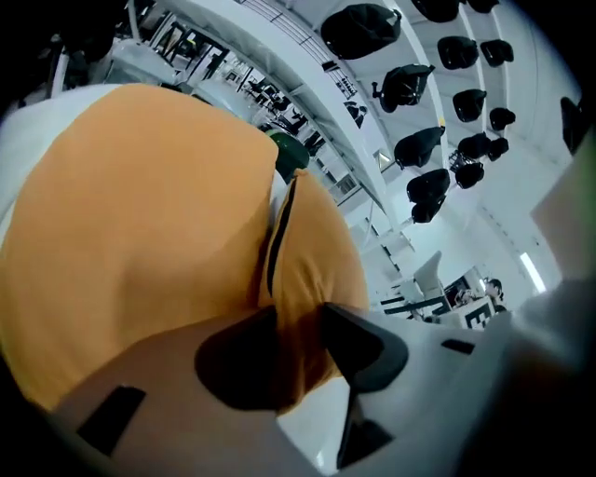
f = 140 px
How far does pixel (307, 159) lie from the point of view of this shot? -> Roughly 75 centimetres from the viewpoint.
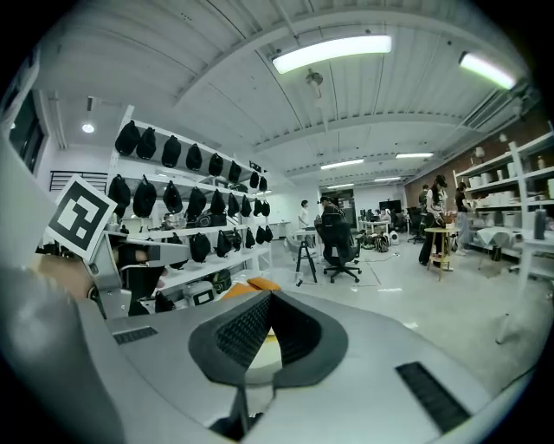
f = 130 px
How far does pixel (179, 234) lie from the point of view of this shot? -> Roughly 88 centimetres from the viewpoint.
